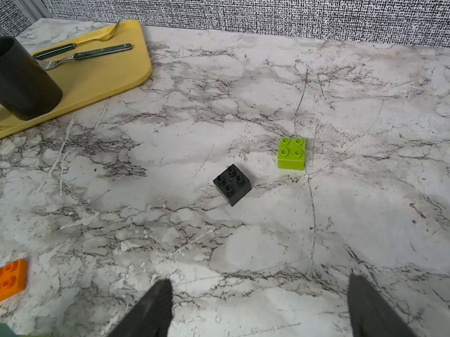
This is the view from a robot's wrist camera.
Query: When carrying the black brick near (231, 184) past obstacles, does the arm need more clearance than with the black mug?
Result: No.
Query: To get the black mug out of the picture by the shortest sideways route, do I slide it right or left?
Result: Left.
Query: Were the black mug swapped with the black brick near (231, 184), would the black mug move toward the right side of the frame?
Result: Yes.
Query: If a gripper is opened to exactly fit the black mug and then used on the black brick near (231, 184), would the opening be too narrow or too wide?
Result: Too wide.
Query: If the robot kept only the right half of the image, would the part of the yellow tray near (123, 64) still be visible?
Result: No.
